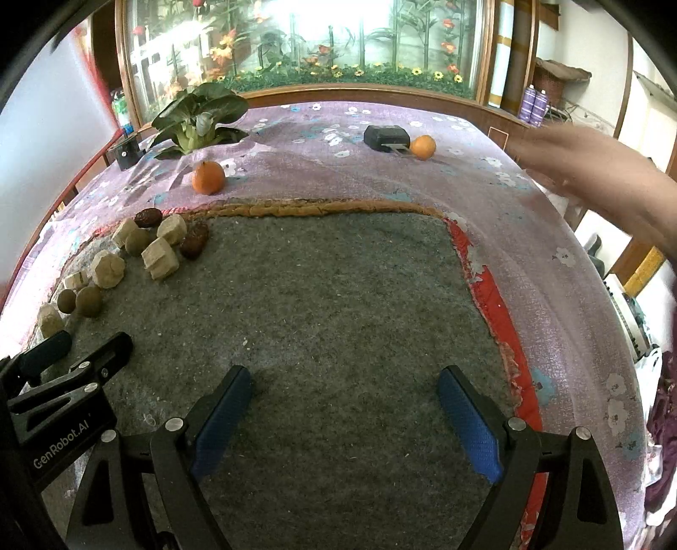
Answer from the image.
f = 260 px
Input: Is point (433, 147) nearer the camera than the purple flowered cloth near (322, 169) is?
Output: No
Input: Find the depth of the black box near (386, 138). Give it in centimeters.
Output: Approximately 26.8 centimeters
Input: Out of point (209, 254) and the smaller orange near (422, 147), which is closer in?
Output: Point (209, 254)
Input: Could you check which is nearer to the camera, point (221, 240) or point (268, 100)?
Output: Point (221, 240)
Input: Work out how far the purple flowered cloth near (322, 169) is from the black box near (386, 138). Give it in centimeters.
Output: Approximately 11.7 centimeters
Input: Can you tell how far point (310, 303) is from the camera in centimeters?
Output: Approximately 14.0 centimeters
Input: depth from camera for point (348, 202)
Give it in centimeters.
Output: Approximately 18.4 centimeters
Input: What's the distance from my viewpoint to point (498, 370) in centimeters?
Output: Approximately 11.2 centimeters
